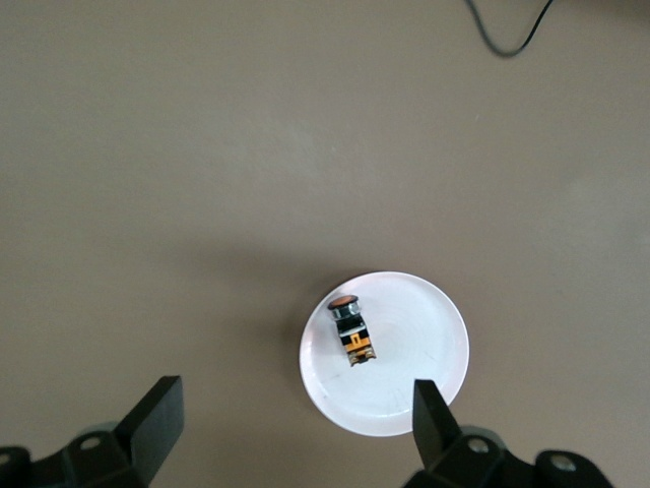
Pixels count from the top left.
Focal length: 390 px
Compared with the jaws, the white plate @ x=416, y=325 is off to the right.
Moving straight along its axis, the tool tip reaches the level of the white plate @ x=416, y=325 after 26.9 centimeters.
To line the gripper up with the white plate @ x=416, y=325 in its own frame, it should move 11.3 centimeters to the right and 6.2 centimeters down.
